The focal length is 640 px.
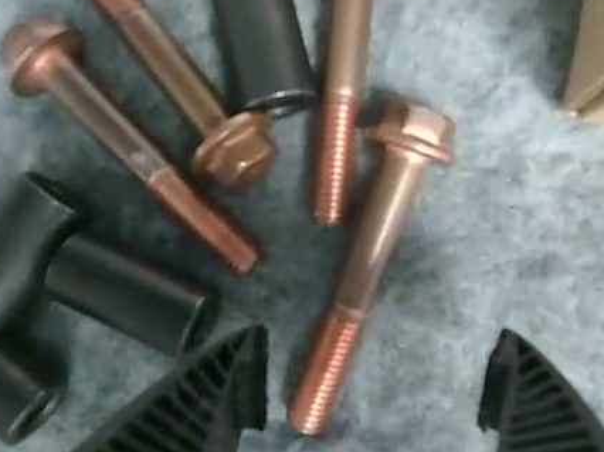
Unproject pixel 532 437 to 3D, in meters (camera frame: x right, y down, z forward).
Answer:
(0.034, 0.031, 0.094)

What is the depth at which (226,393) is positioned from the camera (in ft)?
0.355

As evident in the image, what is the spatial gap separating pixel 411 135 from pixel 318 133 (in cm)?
2.1

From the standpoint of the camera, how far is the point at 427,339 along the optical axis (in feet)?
0.453

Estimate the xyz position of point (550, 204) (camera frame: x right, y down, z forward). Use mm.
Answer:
(53, -5, 136)

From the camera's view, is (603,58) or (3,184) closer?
(603,58)

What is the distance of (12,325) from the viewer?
0.473 feet

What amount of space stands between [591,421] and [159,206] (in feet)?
0.319

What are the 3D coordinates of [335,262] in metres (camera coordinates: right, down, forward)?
(0.007, 0.008, 0.142)

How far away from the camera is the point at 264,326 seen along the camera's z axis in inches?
5.07

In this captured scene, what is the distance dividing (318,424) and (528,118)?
0.261ft

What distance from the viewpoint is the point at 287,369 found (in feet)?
0.466

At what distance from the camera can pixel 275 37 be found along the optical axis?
0.132 meters

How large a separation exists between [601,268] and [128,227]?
4.11 inches

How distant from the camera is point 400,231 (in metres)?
0.137

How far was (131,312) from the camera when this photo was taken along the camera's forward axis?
13.3 cm

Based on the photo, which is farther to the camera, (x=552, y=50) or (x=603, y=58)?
(x=552, y=50)

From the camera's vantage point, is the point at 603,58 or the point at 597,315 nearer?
the point at 603,58

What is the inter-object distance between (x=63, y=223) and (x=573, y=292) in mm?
109

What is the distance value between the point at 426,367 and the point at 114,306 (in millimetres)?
67

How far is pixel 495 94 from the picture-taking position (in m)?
0.138
